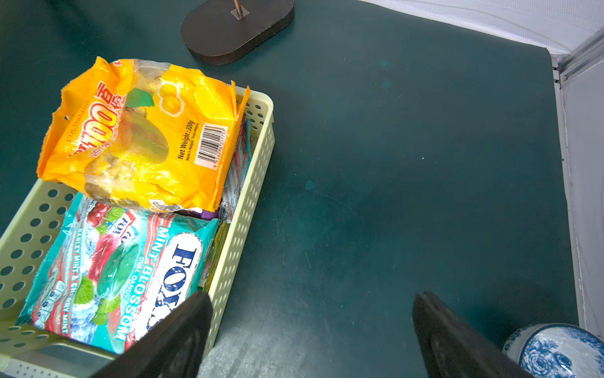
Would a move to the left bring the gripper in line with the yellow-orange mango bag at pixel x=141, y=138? Yes
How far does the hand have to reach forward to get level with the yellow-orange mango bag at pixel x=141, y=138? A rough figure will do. 5 in along the approach axis.
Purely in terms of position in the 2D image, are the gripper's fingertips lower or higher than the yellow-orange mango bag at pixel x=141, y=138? The gripper's fingertips are lower in the 2D image.
